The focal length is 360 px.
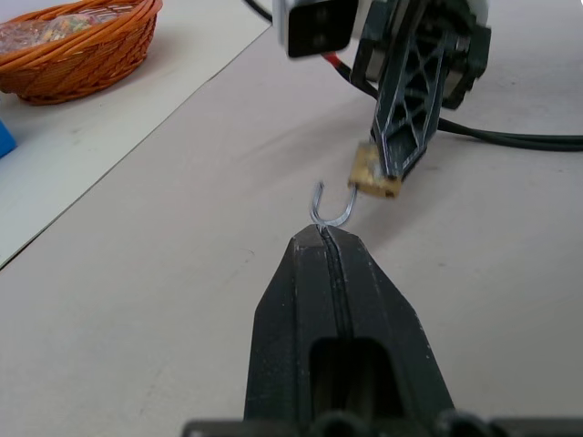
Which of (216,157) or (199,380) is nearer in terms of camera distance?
(199,380)

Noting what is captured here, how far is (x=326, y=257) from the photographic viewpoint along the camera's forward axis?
0.075 meters

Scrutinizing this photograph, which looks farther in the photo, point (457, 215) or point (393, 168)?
point (457, 215)

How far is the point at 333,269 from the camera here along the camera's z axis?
7.1 centimetres

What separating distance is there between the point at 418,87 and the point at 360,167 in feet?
0.154

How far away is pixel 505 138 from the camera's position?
0.241m

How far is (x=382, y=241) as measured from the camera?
208 mm

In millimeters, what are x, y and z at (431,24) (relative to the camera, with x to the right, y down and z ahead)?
(68, -96, 173)

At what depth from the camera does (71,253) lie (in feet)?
0.835

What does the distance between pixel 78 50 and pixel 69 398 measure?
0.377m

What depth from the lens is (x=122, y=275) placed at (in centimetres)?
23.0

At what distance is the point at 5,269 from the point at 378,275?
29.3 cm

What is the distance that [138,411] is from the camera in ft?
0.550

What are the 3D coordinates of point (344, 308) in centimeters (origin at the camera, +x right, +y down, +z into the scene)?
(0.9, 1.5, 6.3)

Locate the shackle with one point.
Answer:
[331,207]

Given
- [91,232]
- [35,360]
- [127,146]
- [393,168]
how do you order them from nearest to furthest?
[393,168] < [35,360] < [91,232] < [127,146]

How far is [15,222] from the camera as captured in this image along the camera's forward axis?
0.965 ft

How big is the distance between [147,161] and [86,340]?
0.172 metres
